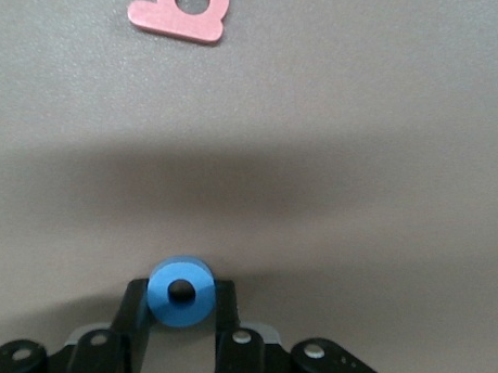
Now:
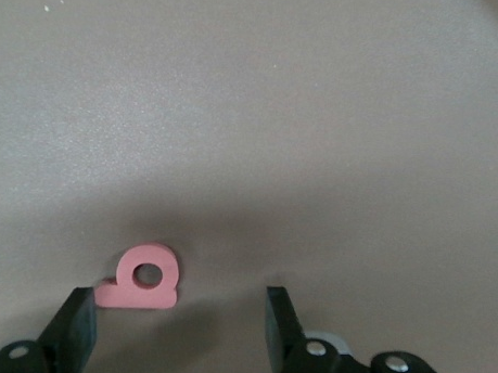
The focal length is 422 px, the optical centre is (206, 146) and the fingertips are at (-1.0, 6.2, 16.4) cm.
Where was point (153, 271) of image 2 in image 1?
[199, 1]
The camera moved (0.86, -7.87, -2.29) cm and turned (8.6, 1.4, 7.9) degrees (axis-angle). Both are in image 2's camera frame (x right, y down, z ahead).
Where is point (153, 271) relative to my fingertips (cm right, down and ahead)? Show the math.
In image 1: (199, 1)
Lens distortion: small
Without the rotation = (199, 1) rotated by (-8.6, -1.4, -7.9) degrees = (174, 71)
Disparity in y = 71 - 271 = -200 px
Pixels from centre = 71 - 146 = -75 px
Depth = (focal length * move down - pixels from centre * move ahead) / disparity = (422 * (-7.87) - (-75) * (-2.29)) / (-200) = (-3321.14 - 171.75) / (-200) = -3492.89 / (-200) = 17.5 cm
Right of the camera = (x - centre x) * depth / focal length = (153 - 206) * 17.5 / 422 = -2.2 cm
Down from the camera = (y - centre y) * depth / focal length = (271 - 146) * 17.5 / 422 = 5.2 cm
Offset = (right, down, depth) - fingertips = (-2.2, 5.2, 17.5) - (-1.0, 6.2, 16.4) = (-1.2, -1.0, 1.1) cm
Would closing now pinch that exact spot? maybe
